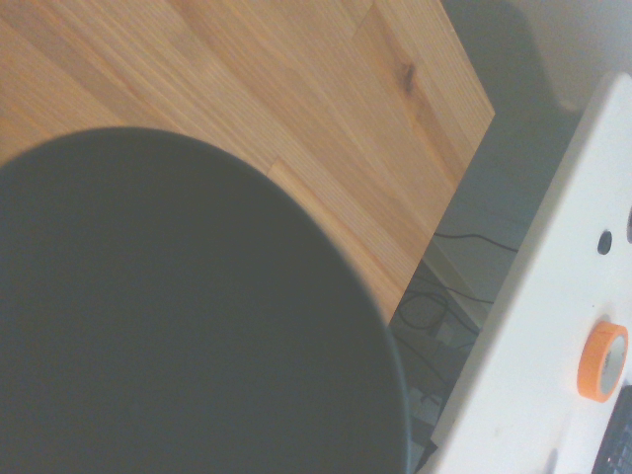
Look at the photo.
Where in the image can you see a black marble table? I don't see any black marble table in this image.
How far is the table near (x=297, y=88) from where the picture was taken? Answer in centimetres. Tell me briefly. It's about 36.0 cm away.
